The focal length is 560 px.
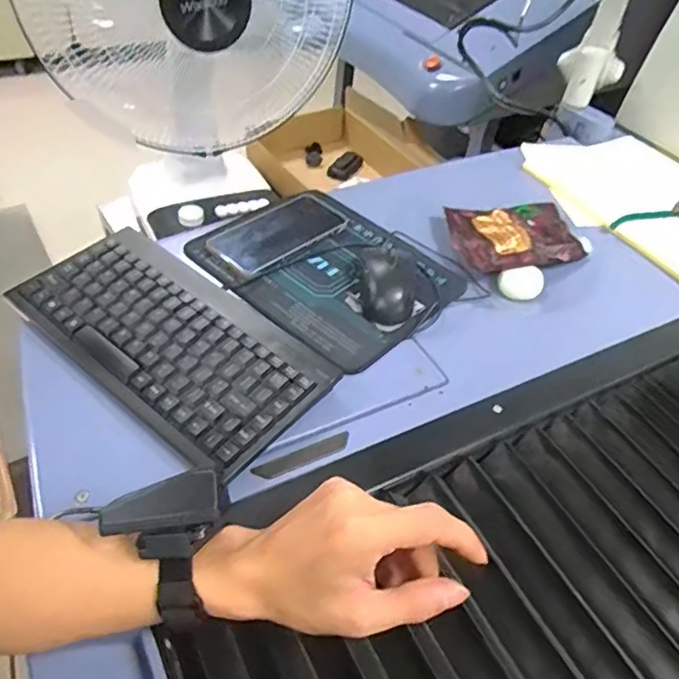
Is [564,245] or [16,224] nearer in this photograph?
[564,245]

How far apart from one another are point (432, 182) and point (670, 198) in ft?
1.074

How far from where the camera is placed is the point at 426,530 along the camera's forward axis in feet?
0.956

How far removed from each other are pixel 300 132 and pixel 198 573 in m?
1.146

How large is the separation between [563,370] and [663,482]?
0.424 feet

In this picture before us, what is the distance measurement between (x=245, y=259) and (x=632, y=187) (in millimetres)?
562

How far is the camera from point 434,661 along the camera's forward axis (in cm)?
37.0

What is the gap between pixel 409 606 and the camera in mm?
300

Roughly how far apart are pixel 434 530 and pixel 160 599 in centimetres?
16.0

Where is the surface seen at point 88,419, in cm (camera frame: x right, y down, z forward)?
(-22.5, 7.2, 49.0)

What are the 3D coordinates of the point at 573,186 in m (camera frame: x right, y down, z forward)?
(0.328, -0.214, 0.803)

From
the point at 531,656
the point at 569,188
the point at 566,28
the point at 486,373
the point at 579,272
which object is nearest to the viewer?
the point at 531,656

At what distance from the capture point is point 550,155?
2.771ft

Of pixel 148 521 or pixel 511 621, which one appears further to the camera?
pixel 511 621

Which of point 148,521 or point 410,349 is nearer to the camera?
point 148,521

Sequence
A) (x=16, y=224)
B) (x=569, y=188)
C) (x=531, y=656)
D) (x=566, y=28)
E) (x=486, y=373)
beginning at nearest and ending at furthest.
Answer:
(x=531, y=656) → (x=486, y=373) → (x=569, y=188) → (x=16, y=224) → (x=566, y=28)

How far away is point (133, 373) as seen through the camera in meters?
0.465

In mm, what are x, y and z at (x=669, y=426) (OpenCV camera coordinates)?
(307, 82, 526)

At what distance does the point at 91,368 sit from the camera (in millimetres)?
477

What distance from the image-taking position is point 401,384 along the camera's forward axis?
516mm

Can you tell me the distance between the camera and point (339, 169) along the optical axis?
131.8 centimetres

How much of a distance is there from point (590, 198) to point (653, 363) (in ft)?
1.016

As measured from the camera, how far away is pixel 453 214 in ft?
2.339
